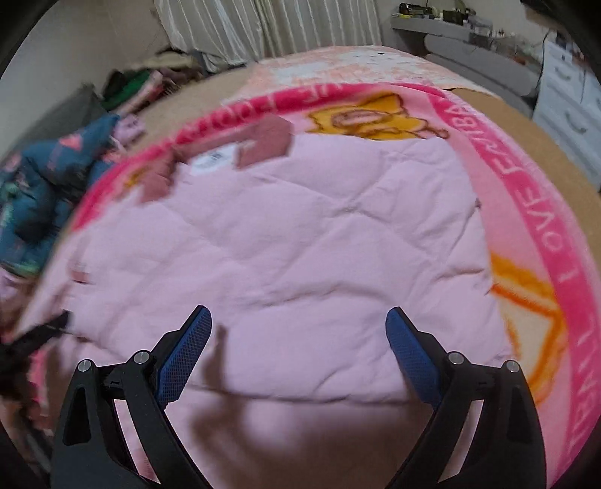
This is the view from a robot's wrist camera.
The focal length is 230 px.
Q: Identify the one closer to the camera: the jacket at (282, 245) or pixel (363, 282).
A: pixel (363, 282)
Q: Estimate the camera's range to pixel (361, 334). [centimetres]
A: 10 cm
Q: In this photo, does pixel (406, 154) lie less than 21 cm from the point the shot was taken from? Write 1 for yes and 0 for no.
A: 1
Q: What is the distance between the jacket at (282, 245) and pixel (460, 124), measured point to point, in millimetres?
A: 340 mm
